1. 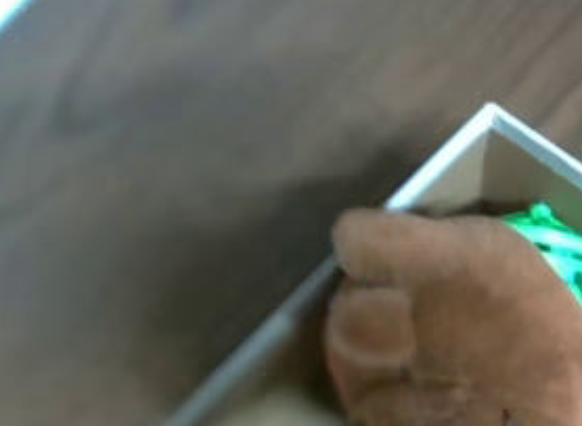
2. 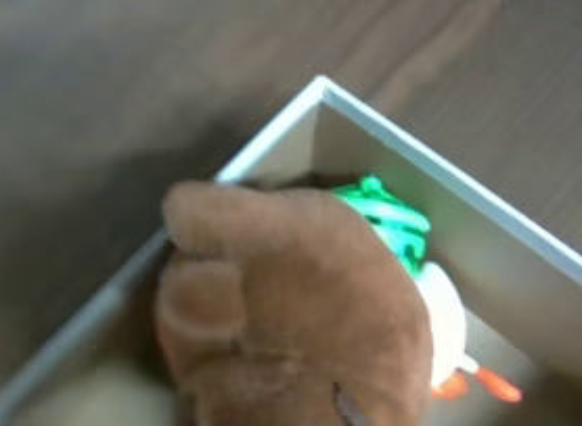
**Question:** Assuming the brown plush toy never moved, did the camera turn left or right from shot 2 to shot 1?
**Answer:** Left

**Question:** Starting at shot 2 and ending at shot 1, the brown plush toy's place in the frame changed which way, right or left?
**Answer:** Right

